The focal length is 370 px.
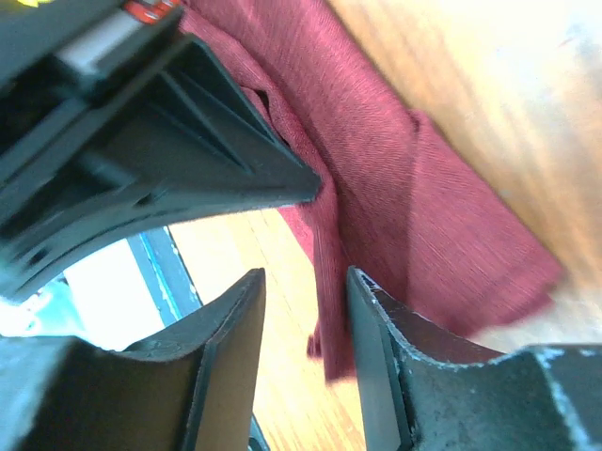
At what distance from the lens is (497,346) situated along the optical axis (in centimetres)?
16.1

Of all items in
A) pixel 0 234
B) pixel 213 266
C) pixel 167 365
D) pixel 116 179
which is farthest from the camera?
pixel 213 266

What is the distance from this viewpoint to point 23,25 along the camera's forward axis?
0.09 metres

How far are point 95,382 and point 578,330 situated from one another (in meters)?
0.16

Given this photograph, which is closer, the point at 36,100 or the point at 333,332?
the point at 36,100

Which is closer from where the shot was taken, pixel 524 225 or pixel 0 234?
pixel 0 234

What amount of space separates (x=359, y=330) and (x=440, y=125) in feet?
0.29

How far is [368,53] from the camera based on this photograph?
0.16 metres

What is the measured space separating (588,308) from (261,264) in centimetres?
19.5

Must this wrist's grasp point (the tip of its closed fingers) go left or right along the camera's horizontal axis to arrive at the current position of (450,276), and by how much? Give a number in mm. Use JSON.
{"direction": "right", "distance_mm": 62}

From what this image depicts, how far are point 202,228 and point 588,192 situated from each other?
0.27 meters

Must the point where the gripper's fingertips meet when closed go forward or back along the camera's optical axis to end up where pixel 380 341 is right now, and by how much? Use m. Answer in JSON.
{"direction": "back", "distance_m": 0.065}

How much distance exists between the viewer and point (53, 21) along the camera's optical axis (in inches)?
3.82

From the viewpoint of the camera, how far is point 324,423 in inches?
10.87

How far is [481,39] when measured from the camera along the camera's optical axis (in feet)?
0.43

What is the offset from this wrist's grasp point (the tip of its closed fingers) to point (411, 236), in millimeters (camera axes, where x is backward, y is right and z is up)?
(-18, 48, 16)

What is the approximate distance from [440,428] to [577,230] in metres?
0.11

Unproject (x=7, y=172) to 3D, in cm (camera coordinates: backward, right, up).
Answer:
(-8.7, -7.2, 1.4)

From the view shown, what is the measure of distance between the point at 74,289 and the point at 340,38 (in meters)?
0.81

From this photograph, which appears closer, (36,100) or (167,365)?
(167,365)

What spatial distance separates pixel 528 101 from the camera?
0.416 ft

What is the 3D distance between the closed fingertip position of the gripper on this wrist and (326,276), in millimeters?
17

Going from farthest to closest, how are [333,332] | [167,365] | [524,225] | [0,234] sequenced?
[333,332]
[524,225]
[0,234]
[167,365]

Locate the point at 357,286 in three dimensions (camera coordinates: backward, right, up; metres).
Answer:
(-0.123, 0.016, -0.018)

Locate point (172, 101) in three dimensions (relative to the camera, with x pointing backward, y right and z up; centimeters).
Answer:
(-12.9, -4.8, 4.6)

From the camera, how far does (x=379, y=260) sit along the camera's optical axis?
0.18 metres

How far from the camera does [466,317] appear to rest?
6.26 inches
